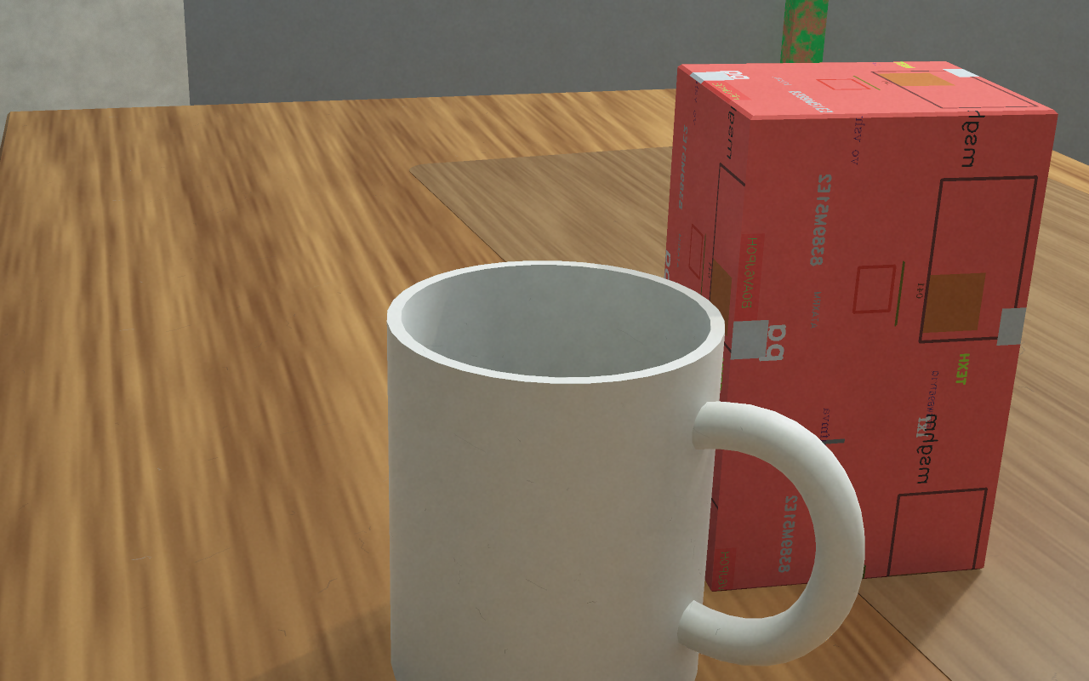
more distant: the mug seen at (581, 482) or the box seen at (860, 294)	box
far object the spot at (627, 672) vs the spot at (379, 349)	spot at (379, 349)
camera-to-spot at (490, 340) distance (m)	0.346
distant one of the spot at (629, 519), the spot at (761, 350)	spot at (761, 350)
distance camera to the spot at (515, 408) (m)	0.282
camera-to-spot at (436, 526) distance (m)	0.300
the box seen at (860, 294) → the mug seen at (581, 482) length (m)	0.098
